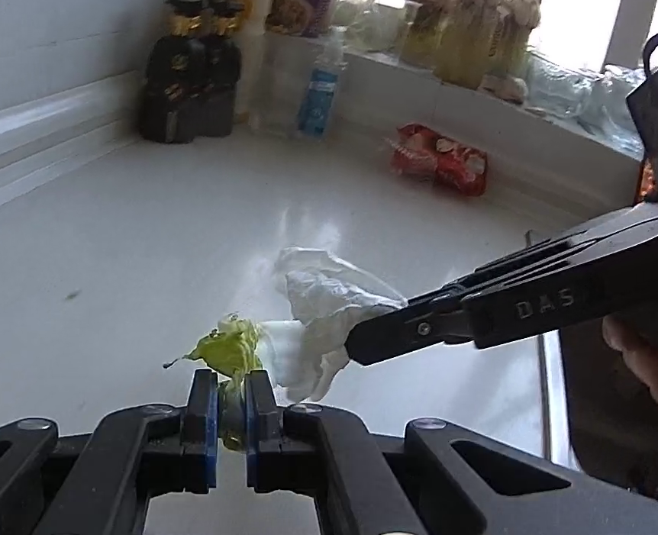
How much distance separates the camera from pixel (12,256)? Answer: 279 millimeters.
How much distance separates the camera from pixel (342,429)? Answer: 95 millimeters.
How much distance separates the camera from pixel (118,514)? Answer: 64 millimeters.
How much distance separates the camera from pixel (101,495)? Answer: 66 millimeters.
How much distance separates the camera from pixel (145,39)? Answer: 467 millimeters.
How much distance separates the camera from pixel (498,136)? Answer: 563 millimeters.
